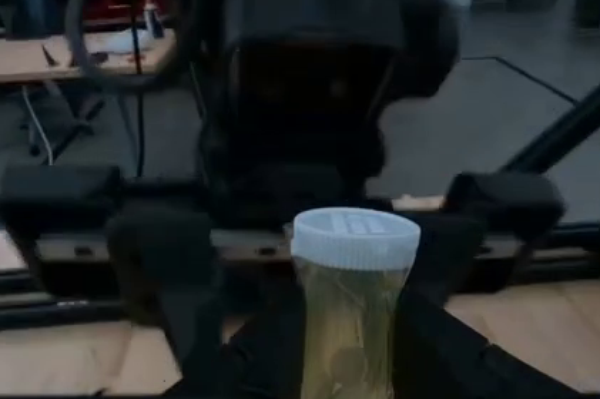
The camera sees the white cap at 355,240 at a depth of 9.6 cm.
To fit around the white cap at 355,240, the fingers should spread 2.7 cm.
